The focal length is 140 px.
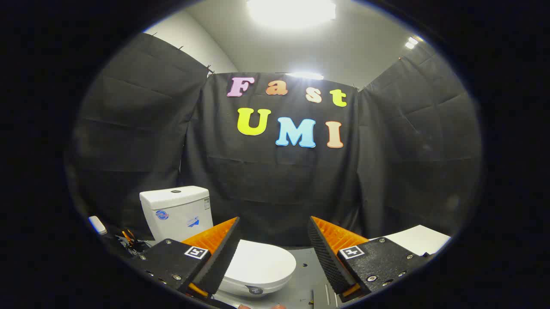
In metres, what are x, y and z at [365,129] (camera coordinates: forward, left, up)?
(1.085, -0.805, 0.285)

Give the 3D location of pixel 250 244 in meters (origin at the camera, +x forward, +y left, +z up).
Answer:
(0.583, 0.153, -0.540)

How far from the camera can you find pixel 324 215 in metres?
1.154

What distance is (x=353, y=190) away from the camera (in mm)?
1106

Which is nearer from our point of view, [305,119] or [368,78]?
[305,119]

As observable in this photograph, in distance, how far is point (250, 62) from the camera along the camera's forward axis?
2.176 m

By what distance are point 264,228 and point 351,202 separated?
2.823ft

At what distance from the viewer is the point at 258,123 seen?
127.1 cm

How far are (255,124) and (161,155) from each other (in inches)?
37.89

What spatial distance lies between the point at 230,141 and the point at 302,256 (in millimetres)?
1424

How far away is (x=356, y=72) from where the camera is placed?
1.826m

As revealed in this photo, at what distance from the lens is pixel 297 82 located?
1359mm

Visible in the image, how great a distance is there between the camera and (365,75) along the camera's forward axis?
1803 millimetres

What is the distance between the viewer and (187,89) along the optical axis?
40.96 inches

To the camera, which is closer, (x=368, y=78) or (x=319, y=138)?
(x=319, y=138)

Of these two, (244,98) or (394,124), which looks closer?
(394,124)

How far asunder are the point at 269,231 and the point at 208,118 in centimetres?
140.6

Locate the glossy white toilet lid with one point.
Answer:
[260, 264]
